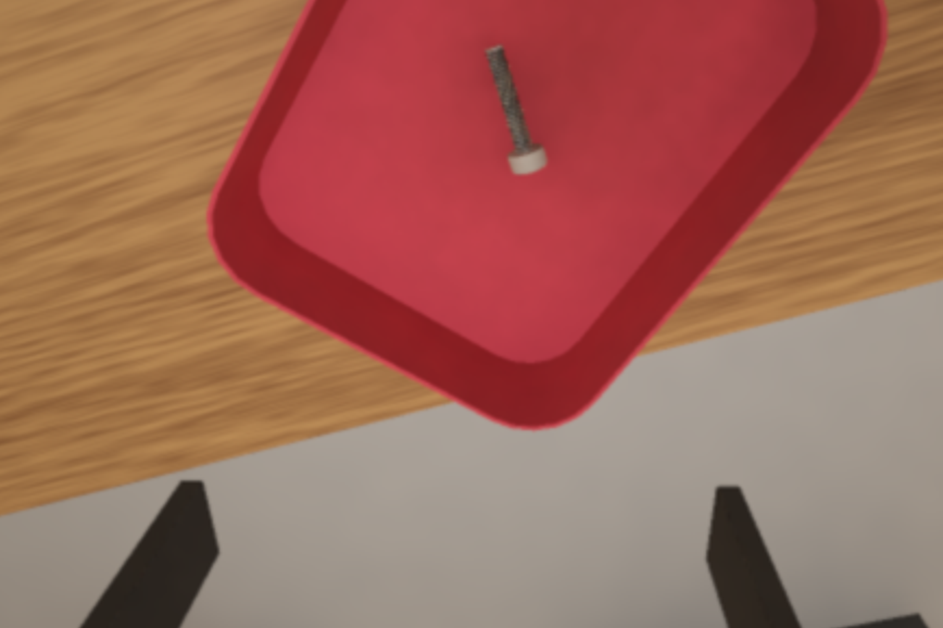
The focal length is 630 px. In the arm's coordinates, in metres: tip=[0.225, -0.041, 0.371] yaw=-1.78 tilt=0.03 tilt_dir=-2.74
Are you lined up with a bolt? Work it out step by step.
Bolt: at (513, 118)
Spot straight below the gripper: (497, 113)
Gap right in the image: about 0.010 m
Gap up in the image: about 0.000 m
Image right, in the arm's axes = (cos(yaw), sin(yaw)) = (cos(-1.78), sin(-1.78)) = (-0.208, -0.978)
Image up, in the arm's axes = (-sin(yaw), cos(yaw)) = (0.978, -0.208)
Move = gap right * image right + gap up * image up = 0.010 * (-0.208, -0.978) + 0.000 * (0.978, -0.208) = (-0.002, -0.010) m
Target = tip + move = (0.225, -0.041) + (-0.002, -0.010) = (0.223, -0.051) m
Distance to move = sqrt((-0.002)^2 + (-0.010)^2) = 0.010 m
Lined up (within 0.02 m)? 0.010 < 0.02, so yes
